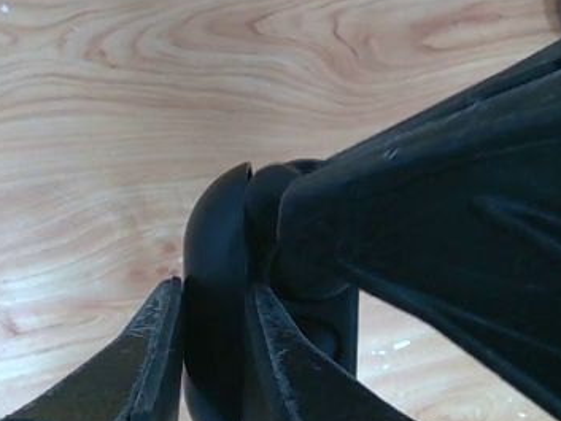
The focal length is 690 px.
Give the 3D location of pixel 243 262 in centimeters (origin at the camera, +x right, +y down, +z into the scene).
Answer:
(-0.7, 1.0, 13.4)

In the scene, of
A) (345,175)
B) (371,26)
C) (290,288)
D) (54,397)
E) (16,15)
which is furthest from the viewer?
(371,26)

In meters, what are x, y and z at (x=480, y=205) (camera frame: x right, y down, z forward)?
(0.027, -0.001, 0.095)

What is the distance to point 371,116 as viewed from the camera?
338 mm

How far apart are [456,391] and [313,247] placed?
0.27 metres

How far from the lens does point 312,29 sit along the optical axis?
12.93 inches

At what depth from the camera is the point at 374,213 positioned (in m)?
0.11

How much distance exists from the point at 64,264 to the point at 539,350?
23.8cm

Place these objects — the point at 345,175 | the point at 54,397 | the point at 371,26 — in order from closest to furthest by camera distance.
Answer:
the point at 54,397 → the point at 345,175 → the point at 371,26

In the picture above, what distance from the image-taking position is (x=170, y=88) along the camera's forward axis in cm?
31.1

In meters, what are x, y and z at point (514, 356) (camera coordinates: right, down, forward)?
(0.034, 0.021, 0.103)

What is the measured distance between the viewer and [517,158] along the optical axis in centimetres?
8.8

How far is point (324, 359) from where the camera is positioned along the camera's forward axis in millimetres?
102

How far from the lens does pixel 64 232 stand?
0.981 ft

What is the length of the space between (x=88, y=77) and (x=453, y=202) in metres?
0.24

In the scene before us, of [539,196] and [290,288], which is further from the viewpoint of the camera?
[290,288]

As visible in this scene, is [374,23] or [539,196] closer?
[539,196]

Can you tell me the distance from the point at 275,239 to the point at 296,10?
0.21 metres

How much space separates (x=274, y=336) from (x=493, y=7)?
0.961 ft

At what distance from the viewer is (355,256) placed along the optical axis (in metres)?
0.11

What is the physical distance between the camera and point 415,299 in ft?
0.36

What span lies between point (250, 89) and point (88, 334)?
0.441 ft

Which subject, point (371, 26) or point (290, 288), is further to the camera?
point (371, 26)
